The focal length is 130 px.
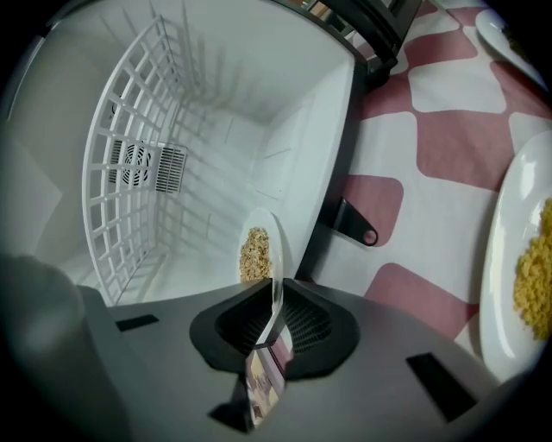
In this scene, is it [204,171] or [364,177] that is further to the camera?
[204,171]

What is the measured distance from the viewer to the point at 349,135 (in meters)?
0.097

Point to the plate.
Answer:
(266, 221)

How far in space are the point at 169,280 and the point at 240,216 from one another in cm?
19.1

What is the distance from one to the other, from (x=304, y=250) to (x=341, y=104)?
13.8 cm

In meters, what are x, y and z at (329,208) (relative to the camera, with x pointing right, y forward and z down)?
(0.048, 0.113, -0.008)

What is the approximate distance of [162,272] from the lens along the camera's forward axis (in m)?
0.185

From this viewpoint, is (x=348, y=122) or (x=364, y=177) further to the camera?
(x=364, y=177)

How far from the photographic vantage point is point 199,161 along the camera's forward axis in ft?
0.745

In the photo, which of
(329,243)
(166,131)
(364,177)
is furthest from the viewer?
(166,131)

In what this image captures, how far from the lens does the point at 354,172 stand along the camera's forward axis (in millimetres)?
130

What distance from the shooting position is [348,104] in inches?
3.42

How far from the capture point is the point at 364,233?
0.095m

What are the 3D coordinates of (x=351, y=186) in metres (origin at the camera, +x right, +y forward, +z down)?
(0.083, 0.131, -0.035)

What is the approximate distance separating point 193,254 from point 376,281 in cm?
33.1

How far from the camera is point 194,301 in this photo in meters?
0.062

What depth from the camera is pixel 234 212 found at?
28.3 cm

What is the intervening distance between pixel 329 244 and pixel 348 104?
147 millimetres
